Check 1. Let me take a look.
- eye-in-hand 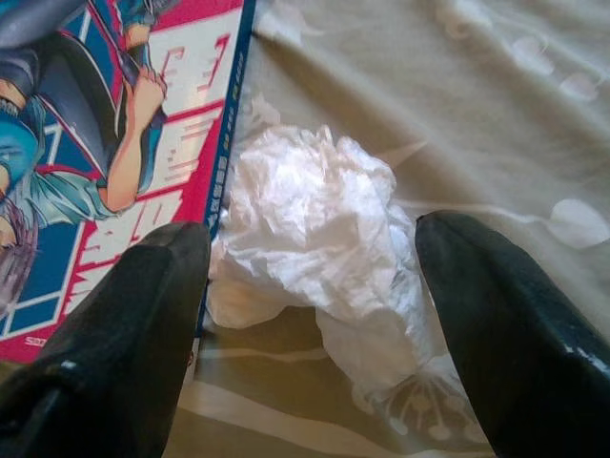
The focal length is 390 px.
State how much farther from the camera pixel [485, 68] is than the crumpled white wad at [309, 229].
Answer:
2.1 inches
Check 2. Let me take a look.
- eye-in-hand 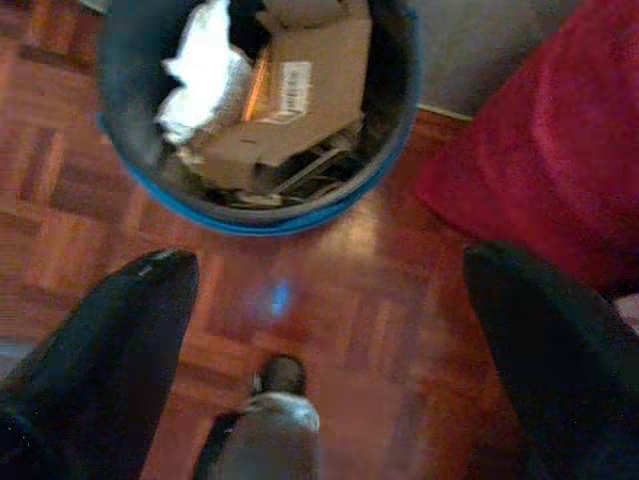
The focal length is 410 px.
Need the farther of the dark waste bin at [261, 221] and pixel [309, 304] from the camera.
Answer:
pixel [309, 304]
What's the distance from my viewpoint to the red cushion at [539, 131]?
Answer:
14.9 inches
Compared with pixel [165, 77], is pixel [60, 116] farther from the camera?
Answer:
yes
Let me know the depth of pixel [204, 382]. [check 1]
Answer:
5.1 inches
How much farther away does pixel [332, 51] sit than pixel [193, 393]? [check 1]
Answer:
0.8 inches
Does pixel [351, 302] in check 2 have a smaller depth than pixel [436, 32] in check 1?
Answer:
no
